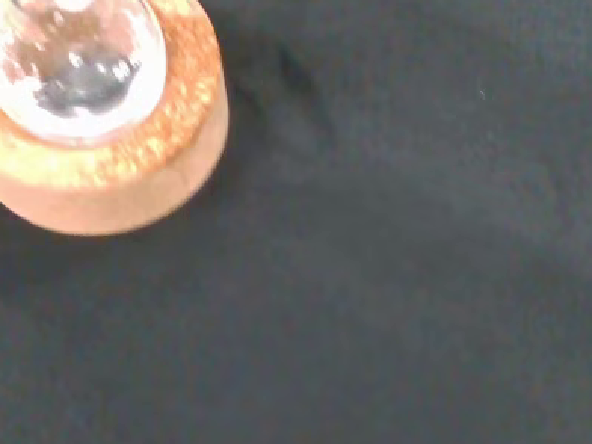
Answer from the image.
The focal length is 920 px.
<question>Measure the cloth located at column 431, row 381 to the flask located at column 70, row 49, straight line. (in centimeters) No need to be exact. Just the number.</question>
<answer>14</answer>
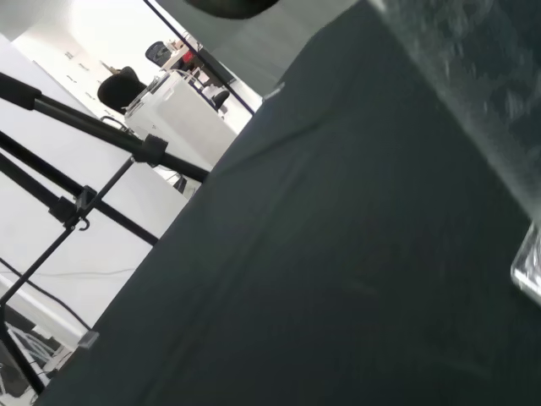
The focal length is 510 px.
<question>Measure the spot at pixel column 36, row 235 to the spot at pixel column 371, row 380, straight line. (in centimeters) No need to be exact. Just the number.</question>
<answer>223</answer>
